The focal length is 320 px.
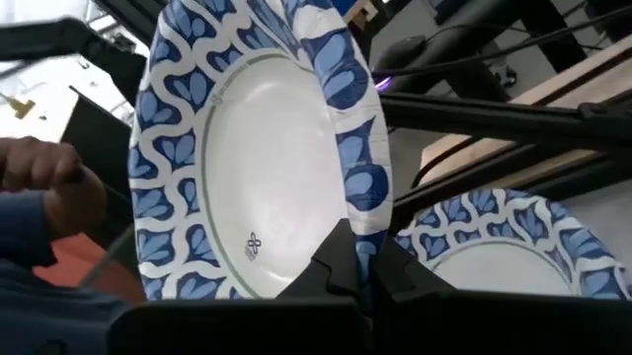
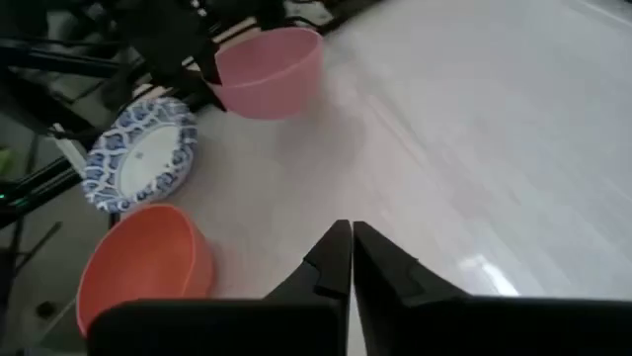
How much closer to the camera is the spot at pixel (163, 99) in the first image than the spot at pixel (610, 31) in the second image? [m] 0.204
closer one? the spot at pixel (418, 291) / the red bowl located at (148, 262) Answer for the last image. spot at pixel (418, 291)
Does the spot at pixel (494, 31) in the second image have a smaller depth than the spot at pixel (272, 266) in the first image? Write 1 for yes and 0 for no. 0
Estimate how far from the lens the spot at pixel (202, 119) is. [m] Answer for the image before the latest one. 0.184
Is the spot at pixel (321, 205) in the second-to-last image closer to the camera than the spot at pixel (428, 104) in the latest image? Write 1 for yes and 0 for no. 1
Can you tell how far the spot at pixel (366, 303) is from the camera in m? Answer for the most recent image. 0.085
